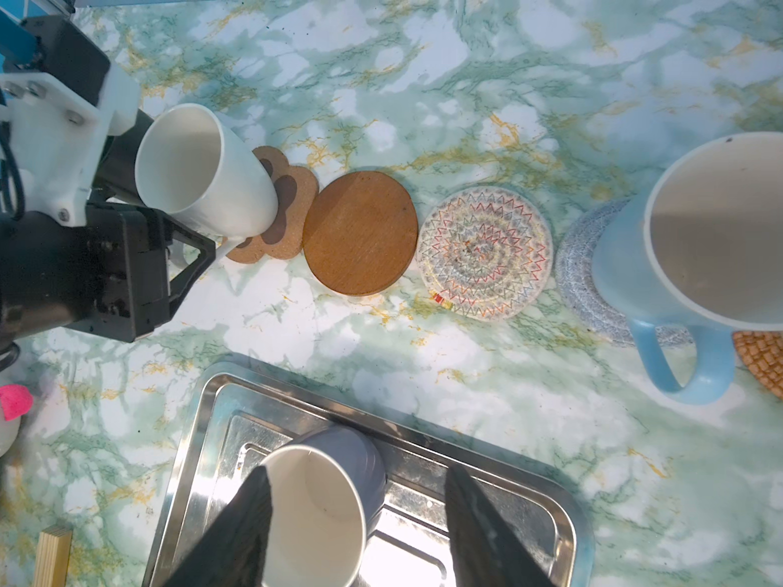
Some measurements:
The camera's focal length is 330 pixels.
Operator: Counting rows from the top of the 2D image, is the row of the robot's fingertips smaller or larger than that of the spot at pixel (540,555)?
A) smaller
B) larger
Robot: A
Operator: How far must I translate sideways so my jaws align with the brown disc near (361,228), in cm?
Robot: 1.1 cm to the right
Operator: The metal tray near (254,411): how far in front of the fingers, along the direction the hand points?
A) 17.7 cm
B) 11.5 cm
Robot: A
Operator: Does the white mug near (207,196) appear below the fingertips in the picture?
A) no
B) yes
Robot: A
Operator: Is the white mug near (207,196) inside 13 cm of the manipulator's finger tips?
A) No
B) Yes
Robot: A
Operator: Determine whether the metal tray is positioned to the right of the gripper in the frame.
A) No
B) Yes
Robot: A
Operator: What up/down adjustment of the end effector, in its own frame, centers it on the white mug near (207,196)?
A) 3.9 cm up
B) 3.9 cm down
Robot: A
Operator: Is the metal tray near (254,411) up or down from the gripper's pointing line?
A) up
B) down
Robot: B
